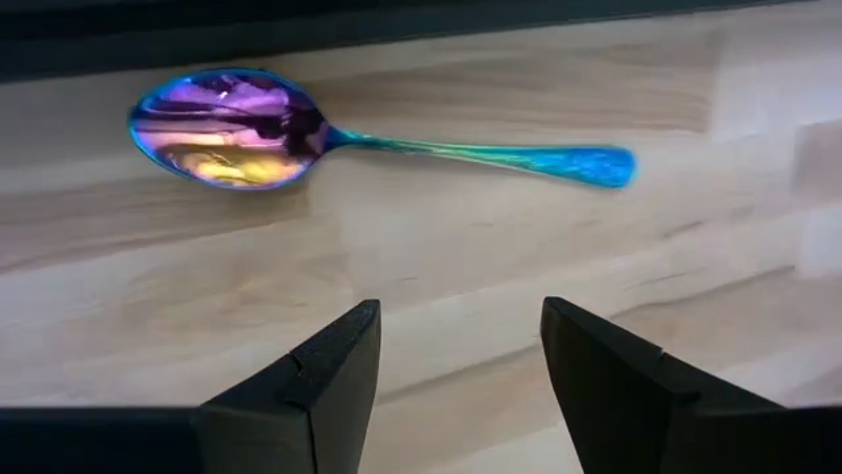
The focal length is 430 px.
**Gripper needs to face the iridescent spoon at (237, 128). What's the shift across and up/down, in centimetres? A rough figure will do.**
left by 6, up by 4

**Find the depth of the iridescent spoon at (237, 128). (in centimetres) A rough figure will do. Leave out the unit.**
12

